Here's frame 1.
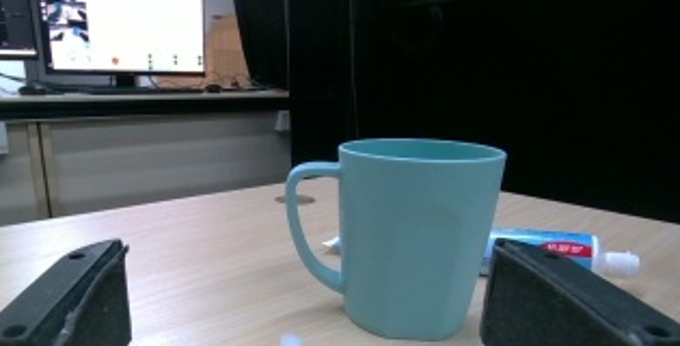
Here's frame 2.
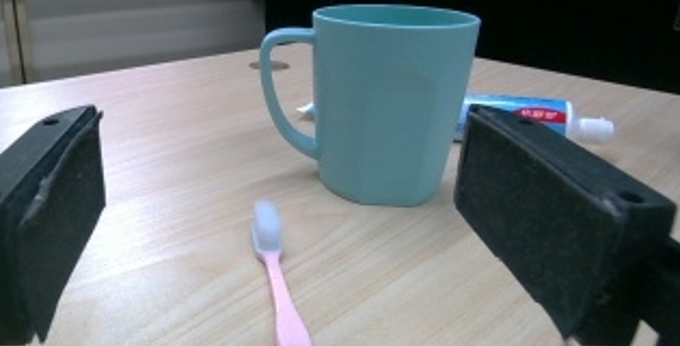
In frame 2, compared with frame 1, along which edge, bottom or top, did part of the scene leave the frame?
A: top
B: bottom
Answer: A: top
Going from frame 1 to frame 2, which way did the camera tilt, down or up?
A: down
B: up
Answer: A: down
